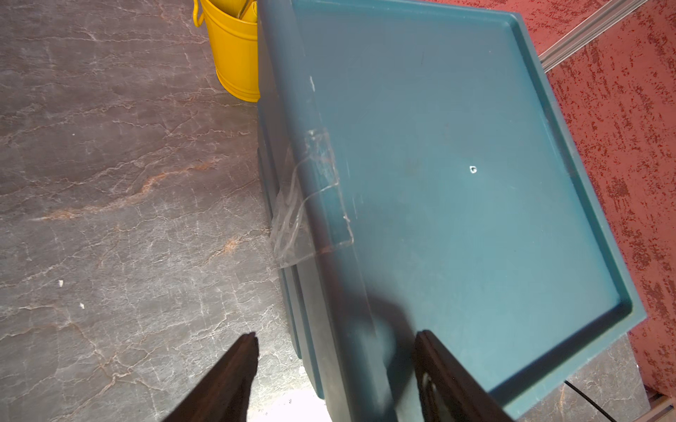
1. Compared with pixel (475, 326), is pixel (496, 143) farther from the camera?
yes
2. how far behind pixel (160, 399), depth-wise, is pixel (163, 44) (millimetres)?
79 millimetres
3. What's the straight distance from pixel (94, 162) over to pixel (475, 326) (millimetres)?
381 millimetres
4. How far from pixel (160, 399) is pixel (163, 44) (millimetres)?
398 millimetres
